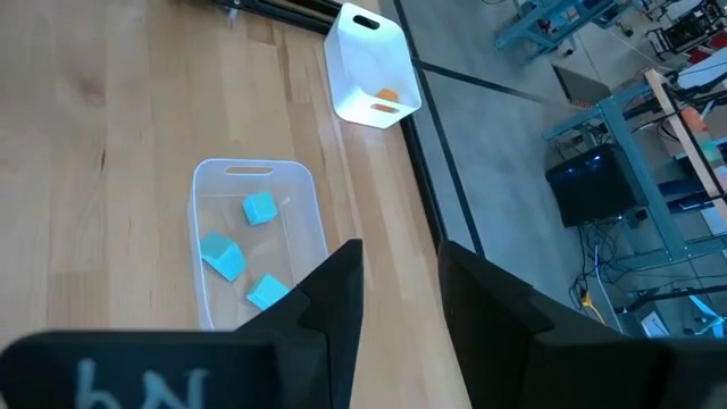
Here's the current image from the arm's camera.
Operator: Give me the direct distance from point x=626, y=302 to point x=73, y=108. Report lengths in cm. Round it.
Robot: 352 centimeters
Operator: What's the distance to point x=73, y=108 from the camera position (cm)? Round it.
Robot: 41 centimeters or so.
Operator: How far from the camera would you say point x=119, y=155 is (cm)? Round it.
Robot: It's 42 centimeters away.
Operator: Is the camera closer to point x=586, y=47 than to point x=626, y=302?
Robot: no
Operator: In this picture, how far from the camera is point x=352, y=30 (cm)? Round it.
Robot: Its depth is about 68 centimeters.
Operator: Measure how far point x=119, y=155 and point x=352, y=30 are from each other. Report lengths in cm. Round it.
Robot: Close to 46 centimeters.
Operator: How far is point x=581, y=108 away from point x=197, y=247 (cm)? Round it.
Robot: Estimated: 428 centimeters.
